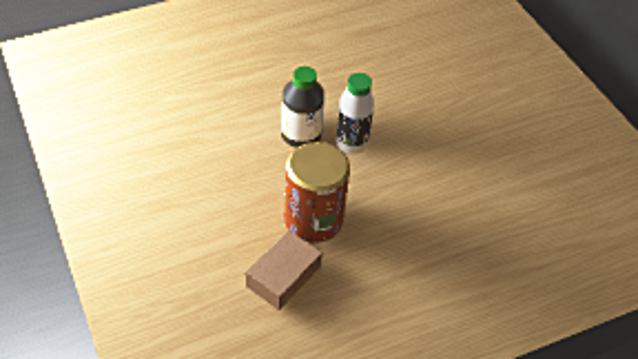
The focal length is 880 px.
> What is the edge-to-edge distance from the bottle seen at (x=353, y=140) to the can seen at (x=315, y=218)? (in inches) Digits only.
3.3
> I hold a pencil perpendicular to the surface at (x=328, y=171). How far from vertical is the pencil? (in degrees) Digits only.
2
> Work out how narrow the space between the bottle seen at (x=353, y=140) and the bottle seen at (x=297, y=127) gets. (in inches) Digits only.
0.8
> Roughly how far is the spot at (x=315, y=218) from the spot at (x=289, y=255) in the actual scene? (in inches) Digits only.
2.1
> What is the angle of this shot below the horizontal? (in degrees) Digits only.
51
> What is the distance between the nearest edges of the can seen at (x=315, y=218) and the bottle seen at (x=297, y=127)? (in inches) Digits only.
3.2
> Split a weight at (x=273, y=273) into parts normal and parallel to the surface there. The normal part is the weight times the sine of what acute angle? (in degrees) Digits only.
89
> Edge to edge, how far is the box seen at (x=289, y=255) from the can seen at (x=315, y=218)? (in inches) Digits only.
0.5
